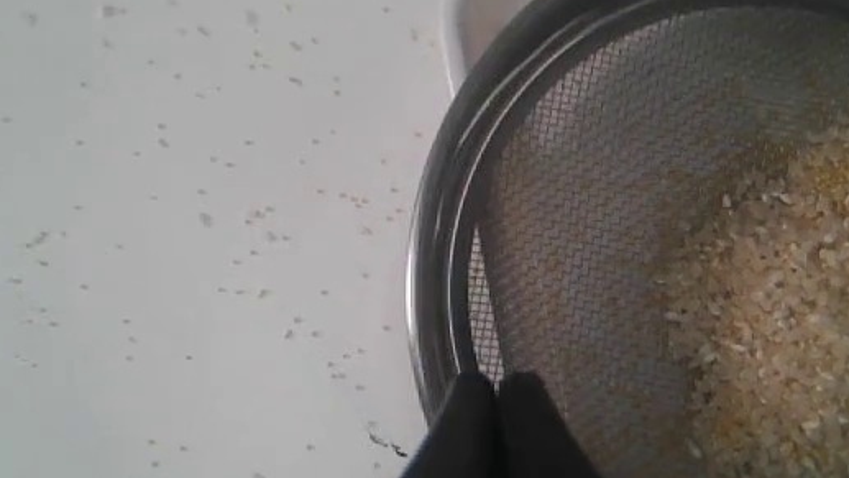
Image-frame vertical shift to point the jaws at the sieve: up
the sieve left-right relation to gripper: right
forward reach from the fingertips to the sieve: 17.0 cm
